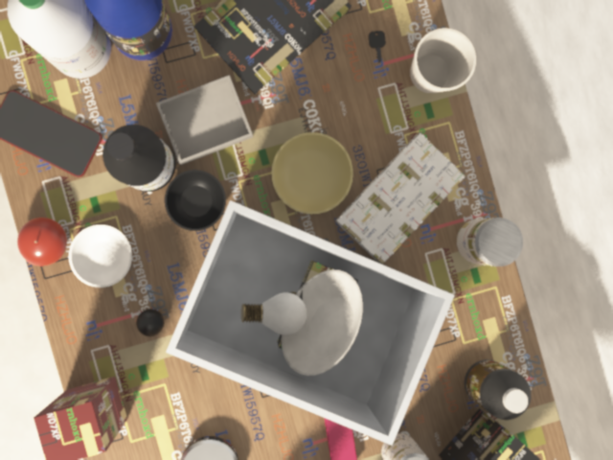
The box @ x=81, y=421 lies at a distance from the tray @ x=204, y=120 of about 0.46 m.
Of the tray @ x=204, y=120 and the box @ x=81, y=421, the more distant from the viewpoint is the tray.
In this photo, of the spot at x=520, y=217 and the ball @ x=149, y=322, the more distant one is the spot at x=520, y=217.
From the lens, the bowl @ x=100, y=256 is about 1.36 m away.
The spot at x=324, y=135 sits 1.35 m from the camera.
